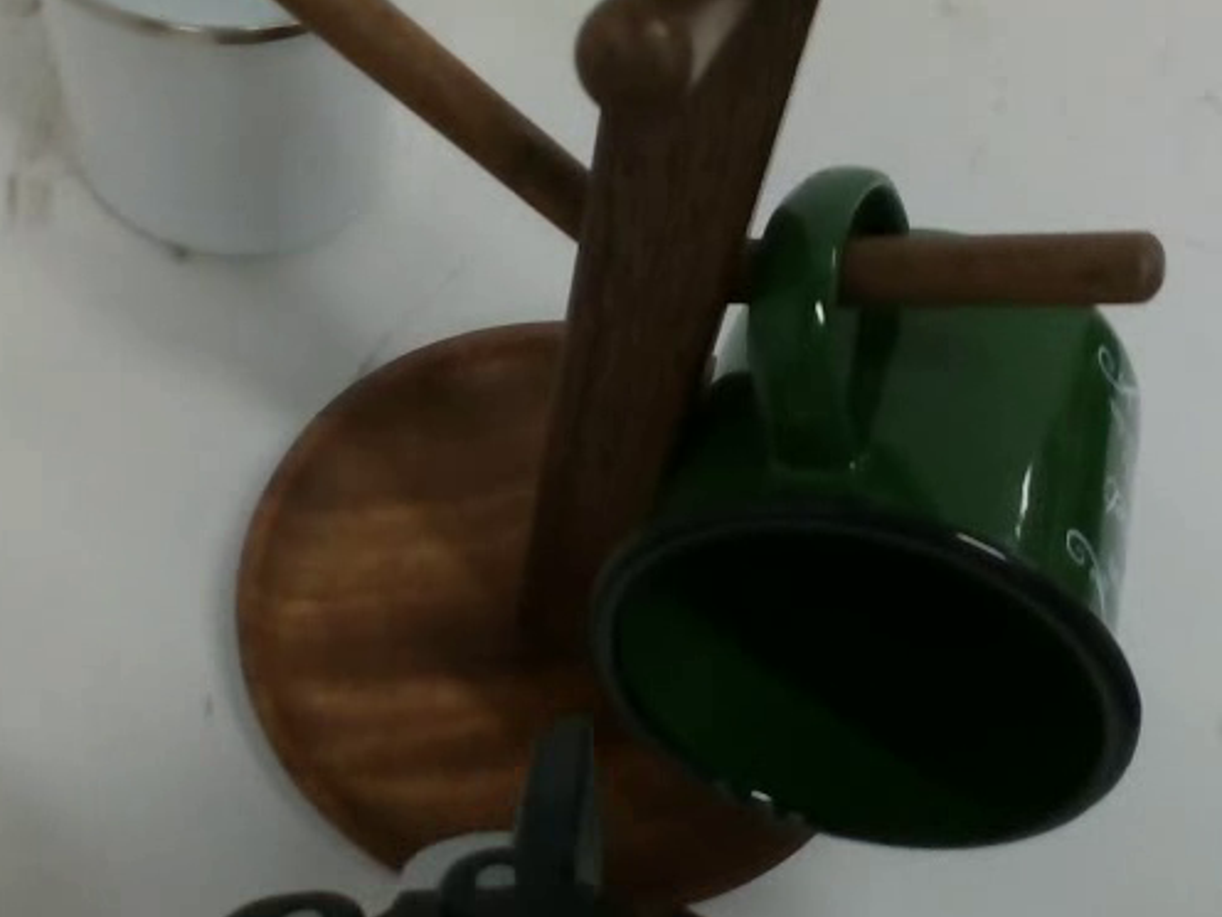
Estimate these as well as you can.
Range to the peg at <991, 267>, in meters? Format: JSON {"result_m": 0.202}
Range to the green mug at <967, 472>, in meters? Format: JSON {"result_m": 0.221}
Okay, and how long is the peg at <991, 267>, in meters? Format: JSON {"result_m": 0.043}
